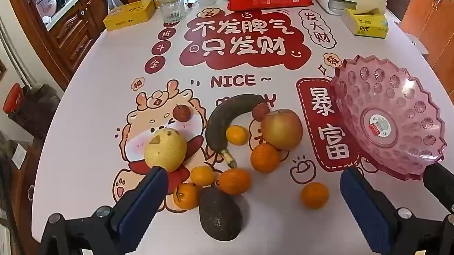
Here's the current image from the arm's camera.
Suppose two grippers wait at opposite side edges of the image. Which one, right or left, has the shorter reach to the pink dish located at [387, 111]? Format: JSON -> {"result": "right"}
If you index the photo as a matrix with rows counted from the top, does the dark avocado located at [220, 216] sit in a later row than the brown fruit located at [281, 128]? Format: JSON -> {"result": "yes"}
